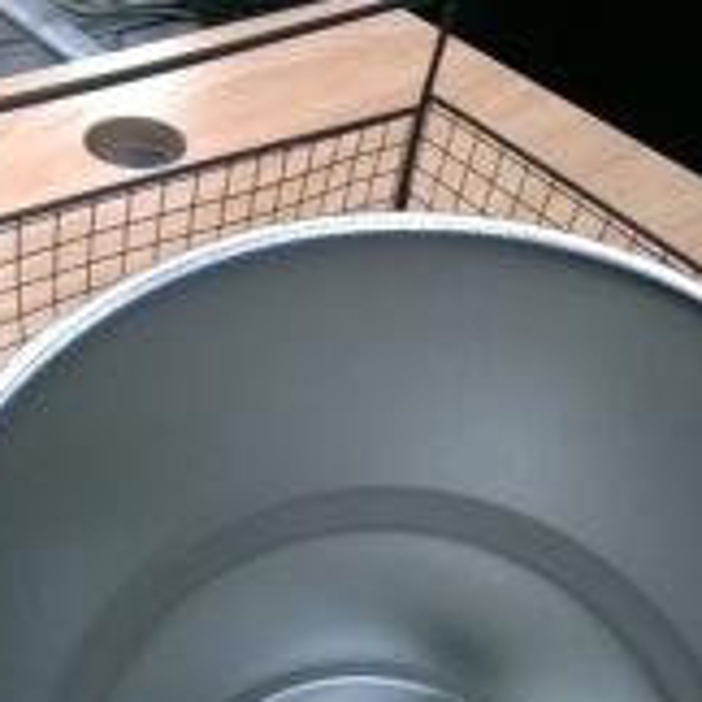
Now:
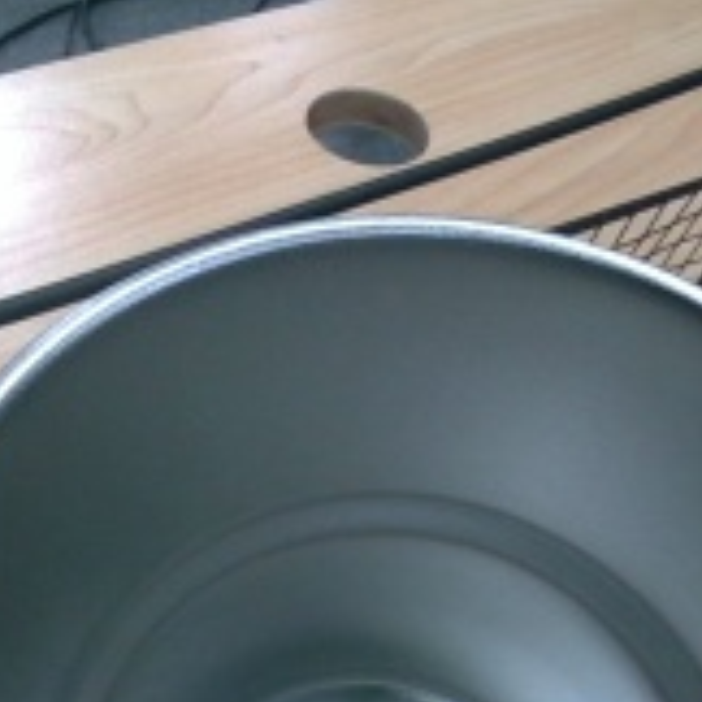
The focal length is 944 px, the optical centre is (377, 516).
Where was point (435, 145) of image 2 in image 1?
[192, 150]
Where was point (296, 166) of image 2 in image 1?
[74, 172]
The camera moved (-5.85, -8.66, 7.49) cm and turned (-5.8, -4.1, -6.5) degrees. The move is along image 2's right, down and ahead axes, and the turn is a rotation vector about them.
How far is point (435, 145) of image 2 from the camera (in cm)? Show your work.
In image 1: (192, 150)
Lens distortion: small
With the camera's turn undone = (192, 150) rotated by (5.8, 4.1, 6.5) degrees = (304, 24)
Disparity in x = 304 - 435 = -131 px
Pixels from centre = 304 - 377 = -73 px
Depth = (focal length · move right - pixels from centre · move ahead) / disparity = (944 · (-5.85) - (-73) · 7.49) / (-131) = (-5522.4 - (-546.77)) / (-131) = -4975.63 / (-131) = 38.0 cm
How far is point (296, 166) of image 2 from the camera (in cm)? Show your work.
In image 1: (74, 172)
Lens distortion: small
With the camera's turn undone = (74, 172) rotated by (5.8, 4.1, 6.5) degrees = (182, 37)
Disparity in y = 37 - 166 = -129 px
Pixels from centre = 37 - 516 = -479 px
Depth = (focal length · move down - pixels from centre · move ahead) / disparity = (944 · (-8.66) - (-479) · 7.49) / (-129) = (-8175.04 - (-3587.71)) / (-129) = -4587.33 / (-129) = 35.6 cm
